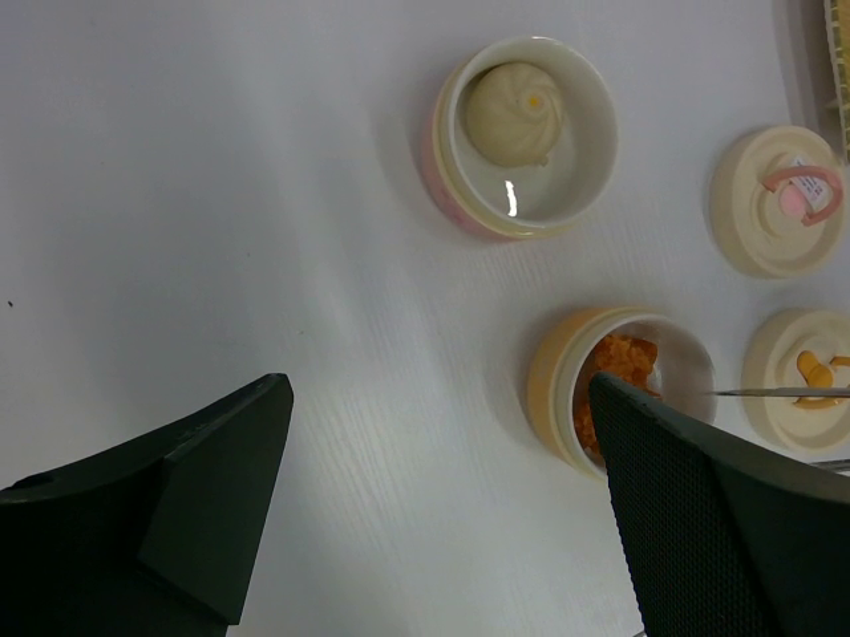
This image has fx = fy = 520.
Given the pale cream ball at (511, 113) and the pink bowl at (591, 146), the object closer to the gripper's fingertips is the pale cream ball.
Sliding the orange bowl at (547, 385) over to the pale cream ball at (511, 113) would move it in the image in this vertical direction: up.
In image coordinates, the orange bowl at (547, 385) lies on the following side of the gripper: right.
